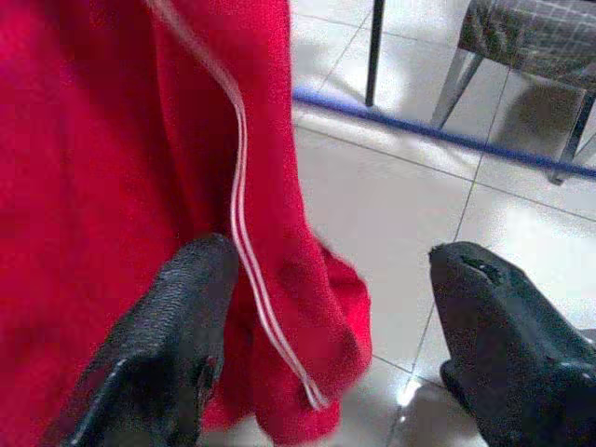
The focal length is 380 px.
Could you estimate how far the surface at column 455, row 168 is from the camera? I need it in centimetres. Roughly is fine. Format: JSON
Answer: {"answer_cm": 106}
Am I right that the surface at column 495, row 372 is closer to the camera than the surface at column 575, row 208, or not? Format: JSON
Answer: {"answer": true}
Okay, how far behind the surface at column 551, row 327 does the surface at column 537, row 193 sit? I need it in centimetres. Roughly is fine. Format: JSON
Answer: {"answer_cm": 95}
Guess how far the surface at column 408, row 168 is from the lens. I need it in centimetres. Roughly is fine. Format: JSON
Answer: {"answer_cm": 106}
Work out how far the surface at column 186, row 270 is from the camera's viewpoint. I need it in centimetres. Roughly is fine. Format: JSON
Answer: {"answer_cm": 8}
